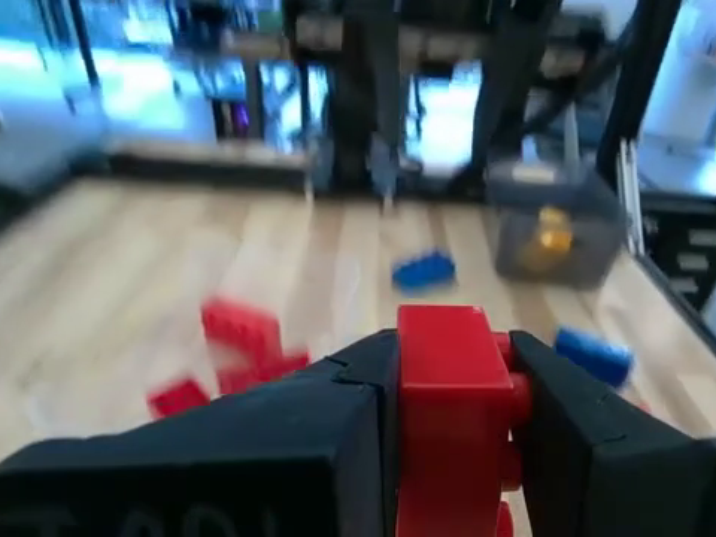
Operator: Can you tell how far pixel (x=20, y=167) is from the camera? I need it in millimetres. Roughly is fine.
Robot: 2736 millimetres
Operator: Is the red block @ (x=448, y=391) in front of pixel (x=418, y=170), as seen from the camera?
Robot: yep
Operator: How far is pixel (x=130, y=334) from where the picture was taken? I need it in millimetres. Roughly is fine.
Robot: 427 millimetres
